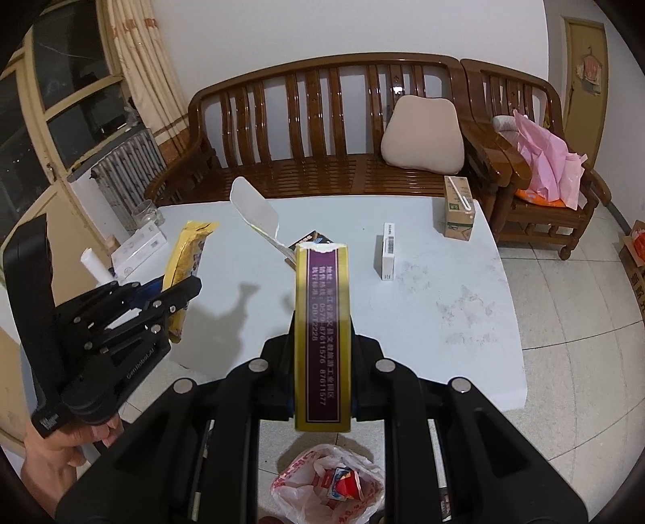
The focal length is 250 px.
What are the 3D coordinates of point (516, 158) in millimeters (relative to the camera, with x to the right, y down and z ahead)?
(718, -372, 654)

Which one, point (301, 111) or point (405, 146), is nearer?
point (405, 146)

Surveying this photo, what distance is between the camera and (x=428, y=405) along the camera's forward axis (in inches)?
2.46

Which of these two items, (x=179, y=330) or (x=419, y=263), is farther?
(x=419, y=263)

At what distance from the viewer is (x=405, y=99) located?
3.297 ft

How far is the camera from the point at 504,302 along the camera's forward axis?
1.098ft

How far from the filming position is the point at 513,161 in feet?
2.114

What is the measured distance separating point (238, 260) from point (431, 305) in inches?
15.47

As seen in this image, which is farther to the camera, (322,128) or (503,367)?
(322,128)

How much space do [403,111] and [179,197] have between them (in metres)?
1.332

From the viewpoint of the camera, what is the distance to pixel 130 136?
100.1 cm

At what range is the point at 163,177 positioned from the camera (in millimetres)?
1061

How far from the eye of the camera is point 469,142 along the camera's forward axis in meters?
0.872

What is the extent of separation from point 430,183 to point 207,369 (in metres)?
1.068

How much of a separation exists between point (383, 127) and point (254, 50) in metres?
0.896

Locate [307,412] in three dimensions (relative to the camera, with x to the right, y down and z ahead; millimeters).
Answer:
(-5, 49, 69)

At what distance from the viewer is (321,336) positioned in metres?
0.079
